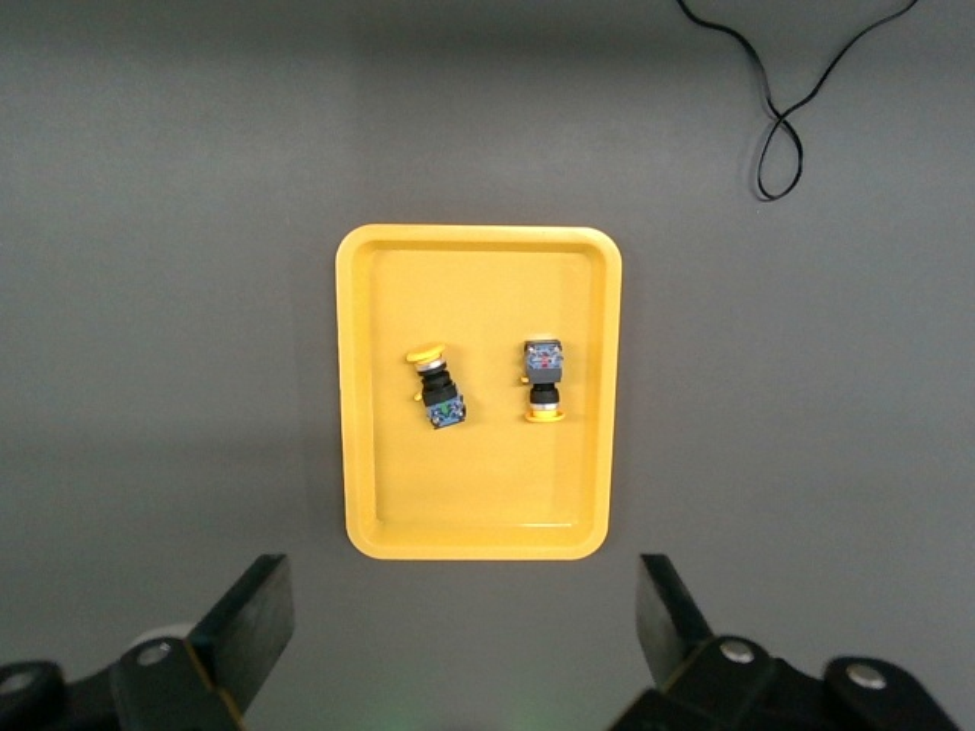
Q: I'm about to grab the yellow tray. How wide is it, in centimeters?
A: 26.7 cm
